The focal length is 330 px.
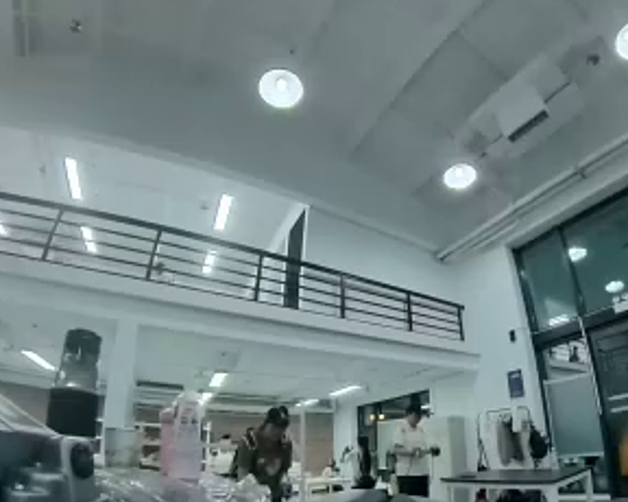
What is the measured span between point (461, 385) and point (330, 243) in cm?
328.1

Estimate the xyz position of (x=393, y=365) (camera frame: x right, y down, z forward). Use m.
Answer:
(1.151, 1.690, 4.590)

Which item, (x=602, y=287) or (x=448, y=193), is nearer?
(x=602, y=287)

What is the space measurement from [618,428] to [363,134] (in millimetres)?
5278

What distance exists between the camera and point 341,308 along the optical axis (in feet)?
15.027

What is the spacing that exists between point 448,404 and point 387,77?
17.297 ft

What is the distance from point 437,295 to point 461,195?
5.905 ft

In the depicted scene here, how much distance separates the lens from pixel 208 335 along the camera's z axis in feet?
12.021

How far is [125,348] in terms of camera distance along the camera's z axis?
3.164 metres

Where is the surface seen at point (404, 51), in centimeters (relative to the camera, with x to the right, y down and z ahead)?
(100.1, -255.2, 392.0)

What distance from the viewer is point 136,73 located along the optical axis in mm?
4563

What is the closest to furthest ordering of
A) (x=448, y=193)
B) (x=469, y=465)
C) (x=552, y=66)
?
1. (x=552, y=66)
2. (x=469, y=465)
3. (x=448, y=193)

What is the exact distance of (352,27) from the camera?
12.538 feet

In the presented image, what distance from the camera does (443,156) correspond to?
4.856 metres

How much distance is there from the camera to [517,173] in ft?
14.872

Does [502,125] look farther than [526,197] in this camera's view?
No

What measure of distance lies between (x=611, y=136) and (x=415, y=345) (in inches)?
163.15

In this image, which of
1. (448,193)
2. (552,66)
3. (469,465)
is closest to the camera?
(552,66)

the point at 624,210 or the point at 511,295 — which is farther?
the point at 511,295

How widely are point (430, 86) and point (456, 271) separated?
3.329 m

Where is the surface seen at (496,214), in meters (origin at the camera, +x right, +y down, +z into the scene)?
(2.949, -0.713, 4.991)

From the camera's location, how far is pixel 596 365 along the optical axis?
313.4 cm

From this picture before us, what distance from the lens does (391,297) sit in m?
4.911
